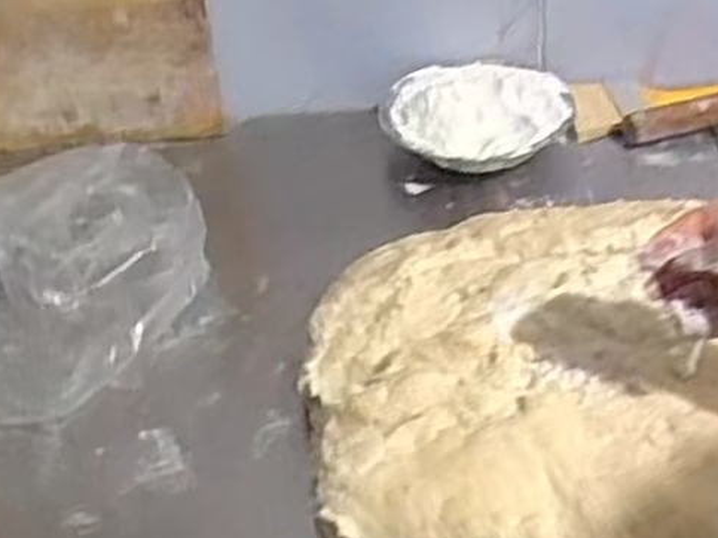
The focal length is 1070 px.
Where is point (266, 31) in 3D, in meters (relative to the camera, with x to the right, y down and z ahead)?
(-0.077, -0.198, 0.895)

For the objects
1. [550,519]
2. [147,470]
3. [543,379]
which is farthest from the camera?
[147,470]

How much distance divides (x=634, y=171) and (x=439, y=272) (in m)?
0.269

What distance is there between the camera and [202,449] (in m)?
0.654

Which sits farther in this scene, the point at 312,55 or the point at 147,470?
the point at 312,55

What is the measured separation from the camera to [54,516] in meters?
0.614

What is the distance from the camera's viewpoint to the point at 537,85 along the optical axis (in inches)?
34.24

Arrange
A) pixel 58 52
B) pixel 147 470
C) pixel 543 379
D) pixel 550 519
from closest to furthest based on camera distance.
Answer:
pixel 550 519 → pixel 543 379 → pixel 147 470 → pixel 58 52

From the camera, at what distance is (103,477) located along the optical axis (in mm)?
636

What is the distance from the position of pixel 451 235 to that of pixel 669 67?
0.333m

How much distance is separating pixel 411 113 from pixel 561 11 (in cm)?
15.4

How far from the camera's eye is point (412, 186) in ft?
2.781

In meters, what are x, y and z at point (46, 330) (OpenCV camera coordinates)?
(-0.194, 0.038, 0.668)

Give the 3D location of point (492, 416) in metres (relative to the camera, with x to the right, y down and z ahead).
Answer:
(0.070, 0.077, 0.563)

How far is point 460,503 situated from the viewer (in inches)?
21.07

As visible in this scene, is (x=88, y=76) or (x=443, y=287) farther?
(x=88, y=76)

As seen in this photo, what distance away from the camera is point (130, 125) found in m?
0.919

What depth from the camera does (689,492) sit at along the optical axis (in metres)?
0.526

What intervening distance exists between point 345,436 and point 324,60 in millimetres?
441

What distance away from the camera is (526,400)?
56.8cm

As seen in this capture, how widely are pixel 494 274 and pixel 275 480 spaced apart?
182 mm

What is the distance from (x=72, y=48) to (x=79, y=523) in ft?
1.434

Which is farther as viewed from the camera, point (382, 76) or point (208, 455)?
point (382, 76)
